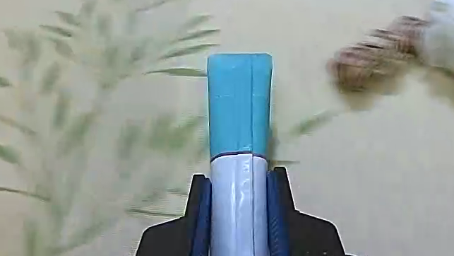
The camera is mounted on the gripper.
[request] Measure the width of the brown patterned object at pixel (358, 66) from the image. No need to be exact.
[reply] Probably around 2 centimetres.
